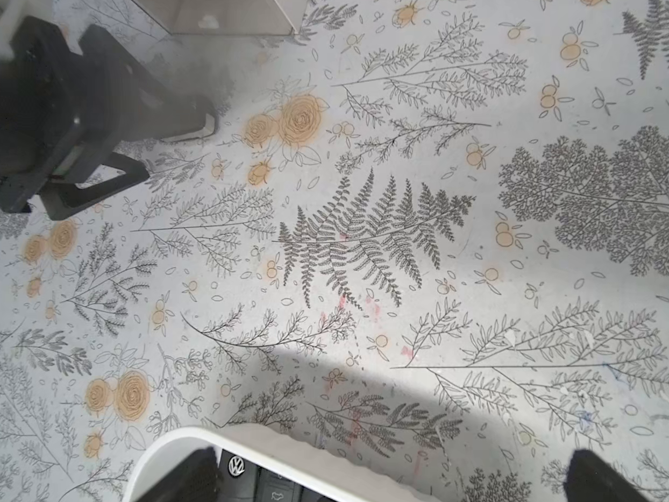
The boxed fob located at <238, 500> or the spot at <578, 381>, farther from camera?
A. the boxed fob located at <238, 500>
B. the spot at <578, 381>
A
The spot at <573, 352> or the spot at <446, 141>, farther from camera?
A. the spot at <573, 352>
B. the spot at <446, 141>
B
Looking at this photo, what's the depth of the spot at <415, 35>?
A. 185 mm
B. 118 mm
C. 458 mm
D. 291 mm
D
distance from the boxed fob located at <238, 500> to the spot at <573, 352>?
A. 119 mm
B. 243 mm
B
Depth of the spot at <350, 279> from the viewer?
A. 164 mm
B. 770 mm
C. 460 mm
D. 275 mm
D
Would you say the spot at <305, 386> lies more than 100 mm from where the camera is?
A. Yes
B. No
A
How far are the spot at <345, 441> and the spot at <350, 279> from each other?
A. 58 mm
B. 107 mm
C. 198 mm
B
